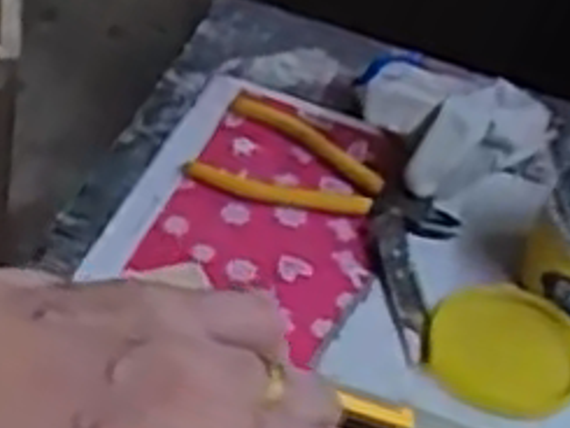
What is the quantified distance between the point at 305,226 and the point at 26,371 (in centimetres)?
47.5

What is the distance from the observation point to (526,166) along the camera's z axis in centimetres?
79.3

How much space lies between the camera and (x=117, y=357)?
283 millimetres

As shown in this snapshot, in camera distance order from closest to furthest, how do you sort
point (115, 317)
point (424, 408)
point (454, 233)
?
point (115, 317), point (424, 408), point (454, 233)

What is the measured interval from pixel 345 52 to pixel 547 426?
0.321 m

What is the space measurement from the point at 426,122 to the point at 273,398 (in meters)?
0.484

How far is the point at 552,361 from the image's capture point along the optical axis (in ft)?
2.249

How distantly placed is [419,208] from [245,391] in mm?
457

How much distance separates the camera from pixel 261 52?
870mm

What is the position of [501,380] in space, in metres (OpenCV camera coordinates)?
(0.108, 0.084, 0.666)

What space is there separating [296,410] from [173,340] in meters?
0.034

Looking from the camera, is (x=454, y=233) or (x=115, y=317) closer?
(x=115, y=317)

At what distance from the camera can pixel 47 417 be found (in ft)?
0.880

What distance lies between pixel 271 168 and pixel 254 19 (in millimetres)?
158

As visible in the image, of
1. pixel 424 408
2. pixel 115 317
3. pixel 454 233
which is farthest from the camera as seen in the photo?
pixel 454 233

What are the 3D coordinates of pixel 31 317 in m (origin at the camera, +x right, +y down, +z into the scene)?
(-0.057, 0.023, 0.288)

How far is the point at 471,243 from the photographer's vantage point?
29.37 inches

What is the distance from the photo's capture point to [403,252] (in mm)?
732

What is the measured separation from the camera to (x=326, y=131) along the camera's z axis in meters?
0.799

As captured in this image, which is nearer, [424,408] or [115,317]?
[115,317]

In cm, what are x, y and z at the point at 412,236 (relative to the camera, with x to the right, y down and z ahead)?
(7.1, 1.2, 74.0)

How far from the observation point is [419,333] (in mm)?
683
